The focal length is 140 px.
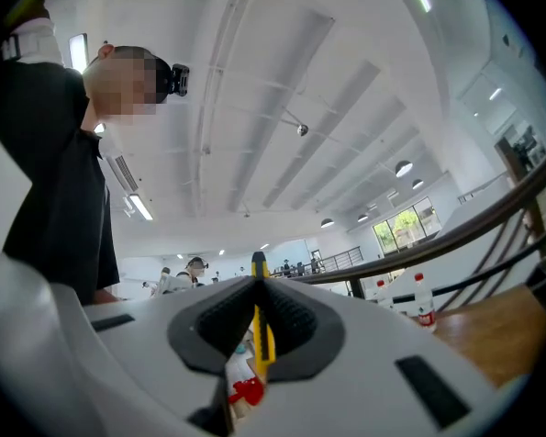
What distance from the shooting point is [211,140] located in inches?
88.86

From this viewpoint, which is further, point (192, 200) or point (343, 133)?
point (192, 200)

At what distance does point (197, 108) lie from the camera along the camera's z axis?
60.64 inches

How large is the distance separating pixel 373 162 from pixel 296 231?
3.83 metres

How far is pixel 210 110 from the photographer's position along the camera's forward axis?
1.65 metres

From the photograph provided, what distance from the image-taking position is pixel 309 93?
1.99 meters

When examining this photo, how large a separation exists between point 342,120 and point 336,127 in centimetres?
22.9

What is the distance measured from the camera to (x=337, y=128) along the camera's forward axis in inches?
110.29

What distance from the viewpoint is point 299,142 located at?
308.1cm

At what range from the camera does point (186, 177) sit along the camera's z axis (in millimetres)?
2775

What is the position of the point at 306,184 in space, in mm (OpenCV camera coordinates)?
(1165, -1169, 4720)

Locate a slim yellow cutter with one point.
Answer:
[261,333]

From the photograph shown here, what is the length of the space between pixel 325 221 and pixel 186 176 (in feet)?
14.81

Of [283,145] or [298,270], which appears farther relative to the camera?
[298,270]

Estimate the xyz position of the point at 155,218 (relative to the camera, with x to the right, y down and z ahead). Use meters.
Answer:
(-3.712, 0.026, 3.565)

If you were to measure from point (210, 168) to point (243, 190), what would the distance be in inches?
47.95

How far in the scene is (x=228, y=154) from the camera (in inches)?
107.76

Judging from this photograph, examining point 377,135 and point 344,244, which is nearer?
point 377,135
